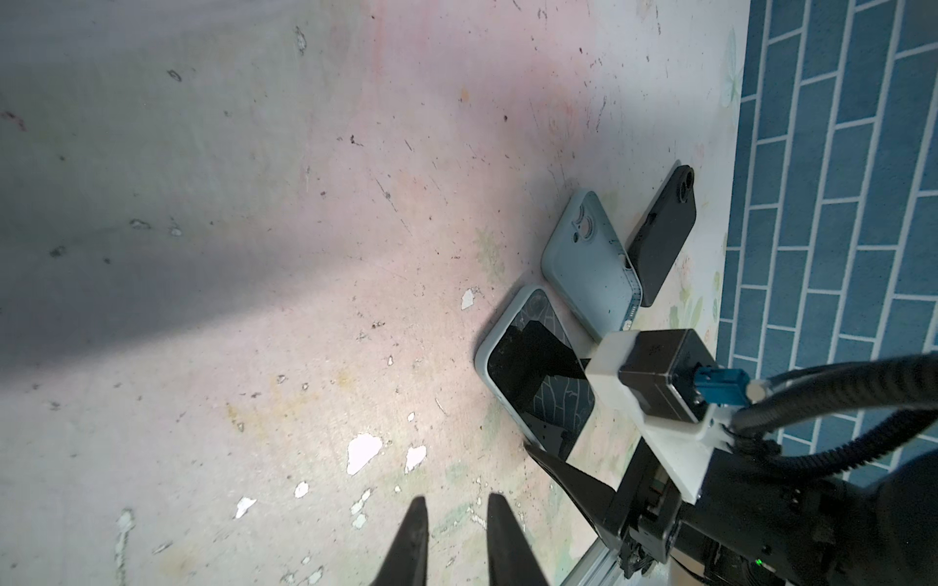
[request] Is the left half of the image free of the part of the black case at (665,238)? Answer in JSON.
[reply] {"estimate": "yes"}
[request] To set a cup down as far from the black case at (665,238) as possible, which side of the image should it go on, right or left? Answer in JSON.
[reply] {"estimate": "left"}
